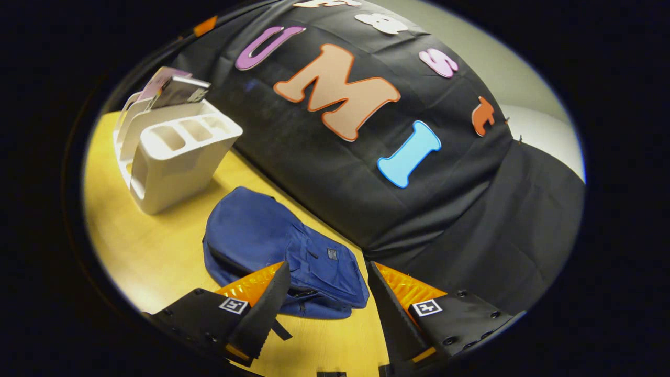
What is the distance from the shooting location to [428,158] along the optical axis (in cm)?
57.3

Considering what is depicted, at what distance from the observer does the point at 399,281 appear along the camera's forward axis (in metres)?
0.098

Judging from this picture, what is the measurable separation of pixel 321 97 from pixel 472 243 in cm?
91.9

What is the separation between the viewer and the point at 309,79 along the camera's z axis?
425 millimetres

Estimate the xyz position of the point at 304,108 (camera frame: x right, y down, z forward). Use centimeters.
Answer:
(-10.2, -31.8, 48.3)

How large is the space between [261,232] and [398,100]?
613 millimetres

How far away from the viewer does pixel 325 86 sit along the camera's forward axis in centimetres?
44.0

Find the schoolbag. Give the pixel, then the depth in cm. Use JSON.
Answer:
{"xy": [277, 251], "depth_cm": 26.7}

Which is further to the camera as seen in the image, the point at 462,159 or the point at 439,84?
the point at 462,159

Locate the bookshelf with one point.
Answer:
(178, 152)

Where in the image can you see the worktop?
(152,251)

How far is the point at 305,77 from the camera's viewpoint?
41.9 cm

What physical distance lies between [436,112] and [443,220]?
1.769ft

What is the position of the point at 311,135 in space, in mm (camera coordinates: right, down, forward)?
(-83, -220, 529)

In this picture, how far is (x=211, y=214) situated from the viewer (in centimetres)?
22.3

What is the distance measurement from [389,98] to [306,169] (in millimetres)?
411

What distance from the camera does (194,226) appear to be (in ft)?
0.728

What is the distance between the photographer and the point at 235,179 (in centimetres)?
44.9

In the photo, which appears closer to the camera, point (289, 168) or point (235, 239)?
point (235, 239)

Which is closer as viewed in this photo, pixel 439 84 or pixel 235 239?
pixel 235 239
